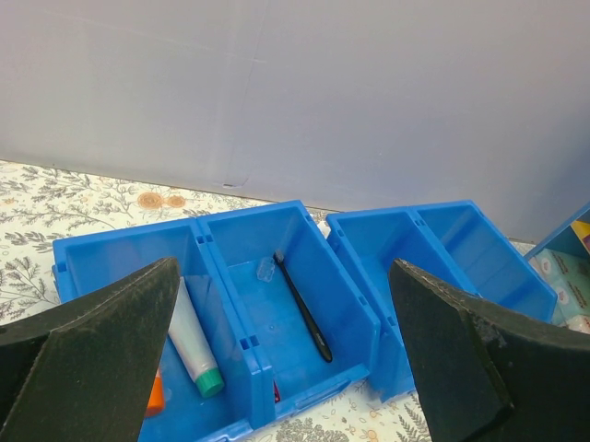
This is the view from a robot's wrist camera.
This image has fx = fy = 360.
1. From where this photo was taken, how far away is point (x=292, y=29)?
477 mm
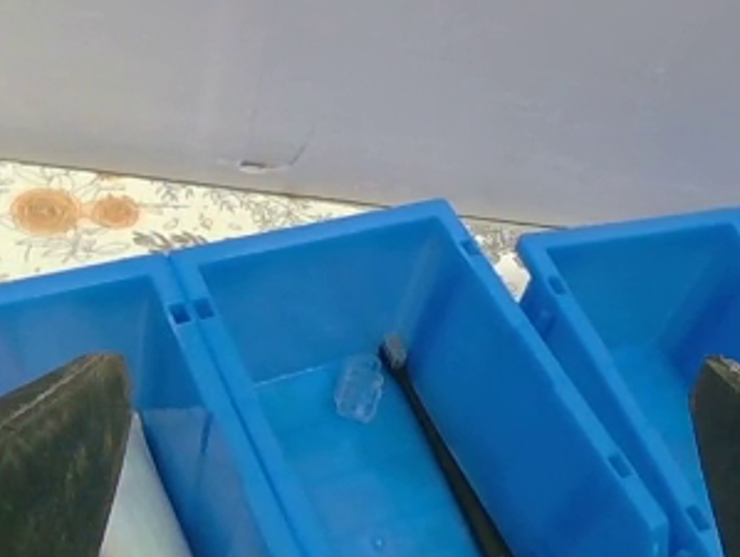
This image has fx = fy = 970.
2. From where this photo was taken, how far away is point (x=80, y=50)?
590 mm
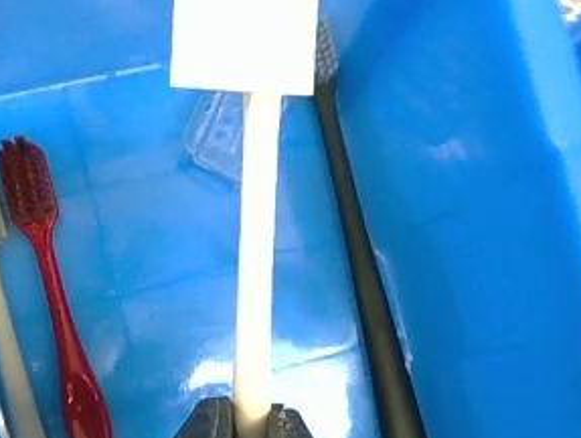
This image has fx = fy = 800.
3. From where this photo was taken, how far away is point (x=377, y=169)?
235 mm
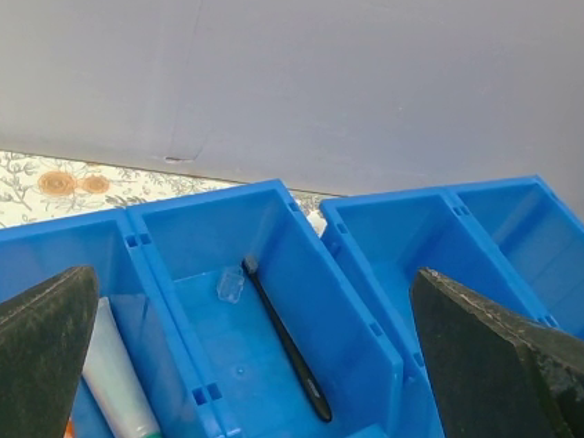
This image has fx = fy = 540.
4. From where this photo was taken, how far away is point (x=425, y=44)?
585 mm
